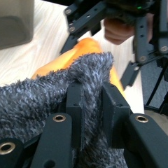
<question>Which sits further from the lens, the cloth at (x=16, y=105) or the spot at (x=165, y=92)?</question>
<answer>the spot at (x=165, y=92)</answer>
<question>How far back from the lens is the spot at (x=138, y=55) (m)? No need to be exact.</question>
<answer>about 0.15 metres</answer>
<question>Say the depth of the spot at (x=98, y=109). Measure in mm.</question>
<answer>about 95 millimetres</answer>
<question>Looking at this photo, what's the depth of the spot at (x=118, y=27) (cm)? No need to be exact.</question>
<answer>about 21 centimetres</answer>
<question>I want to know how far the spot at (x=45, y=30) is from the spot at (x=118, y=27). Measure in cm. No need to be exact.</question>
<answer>about 22 centimetres</answer>
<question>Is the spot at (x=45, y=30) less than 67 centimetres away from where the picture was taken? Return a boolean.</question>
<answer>true</answer>
